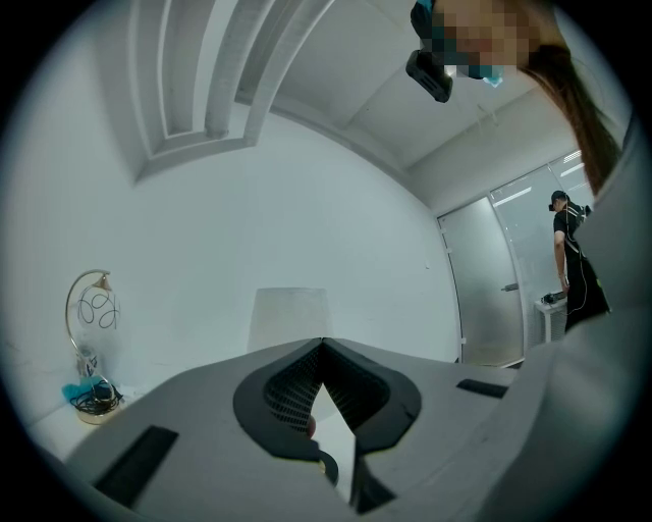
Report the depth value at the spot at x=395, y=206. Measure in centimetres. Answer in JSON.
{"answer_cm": 147.5}
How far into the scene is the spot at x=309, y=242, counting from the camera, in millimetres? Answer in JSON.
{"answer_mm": 769}
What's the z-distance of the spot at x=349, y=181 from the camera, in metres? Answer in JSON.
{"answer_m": 1.134}
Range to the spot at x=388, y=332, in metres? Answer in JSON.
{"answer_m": 0.908}
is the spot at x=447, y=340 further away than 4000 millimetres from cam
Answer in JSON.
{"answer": false}
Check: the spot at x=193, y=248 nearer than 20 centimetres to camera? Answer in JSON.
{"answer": false}
